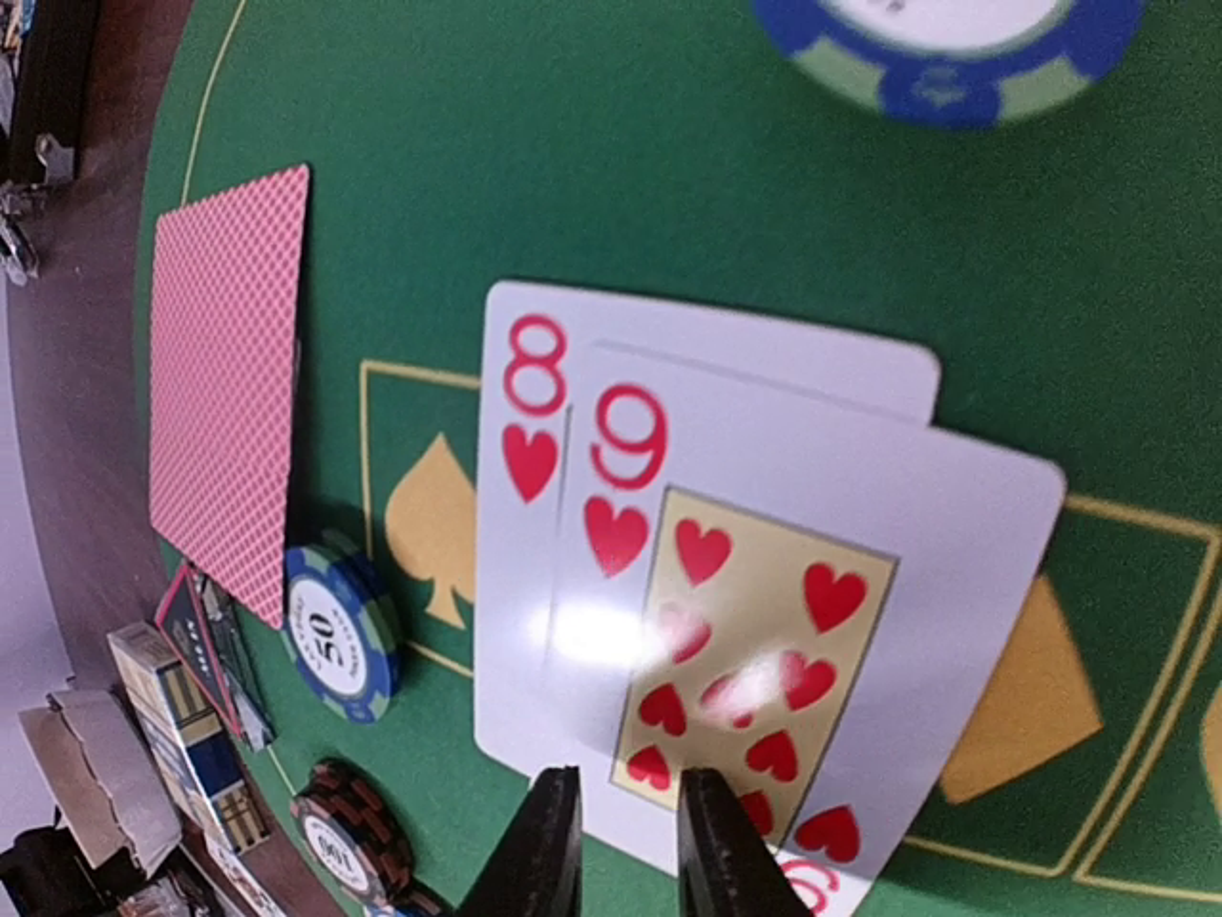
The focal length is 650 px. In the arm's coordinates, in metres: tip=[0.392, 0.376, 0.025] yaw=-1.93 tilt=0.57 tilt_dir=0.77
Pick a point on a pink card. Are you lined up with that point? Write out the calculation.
Pink card: at (226, 262)
Spot straight below the gripper: (650, 779)
Offset right in the picture ≈ -0.105 m
Offset up in the picture ≈ 0.093 m
Picture right, in the arm's axes = (cos(yaw), sin(yaw)) = (cos(-1.93), sin(-1.93)) = (-0.352, -0.936)
Picture up, in the arm's axes = (-sin(yaw), cos(yaw)) = (0.936, -0.352)
Move = offset right × picture right + offset up × picture up = -0.105 × (-0.352, -0.936) + 0.093 × (0.936, -0.352) = (0.124, 0.066) m
Goal = tip + move = (0.392, 0.376) + (0.124, 0.066) = (0.516, 0.442) m
Length of the move = √(0.124² + 0.066²) = 0.140 m
Lined up (within 0.02 m)? 0.140 ≥ 0.02, so no
